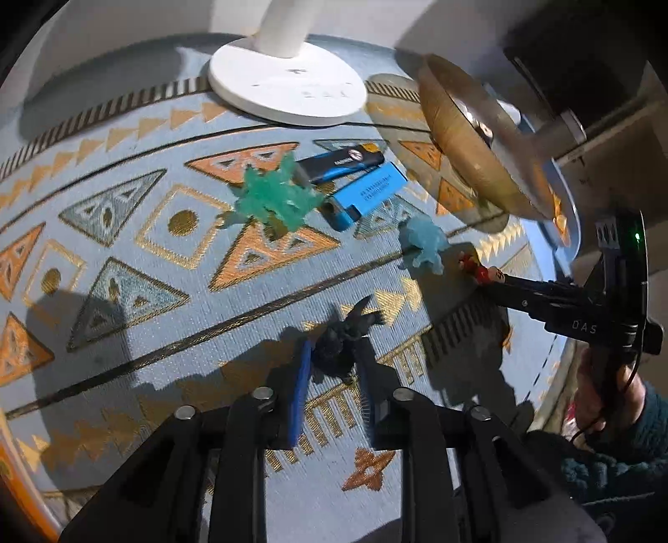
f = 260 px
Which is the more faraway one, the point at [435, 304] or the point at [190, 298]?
the point at [435, 304]
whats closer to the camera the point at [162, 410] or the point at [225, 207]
the point at [162, 410]
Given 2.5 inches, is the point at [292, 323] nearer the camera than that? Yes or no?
no
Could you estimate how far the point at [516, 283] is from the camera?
8.0 inches
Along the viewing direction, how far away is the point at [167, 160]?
5.2 inches
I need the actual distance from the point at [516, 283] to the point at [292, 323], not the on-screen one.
8.3 inches
